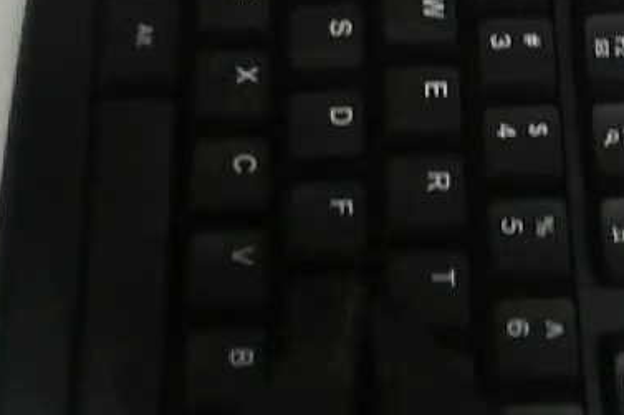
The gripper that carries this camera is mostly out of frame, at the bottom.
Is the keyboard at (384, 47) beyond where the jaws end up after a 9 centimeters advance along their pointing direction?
No.

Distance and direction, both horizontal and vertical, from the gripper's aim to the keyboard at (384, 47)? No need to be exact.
Right by 1 centimeter and up by 4 centimeters.

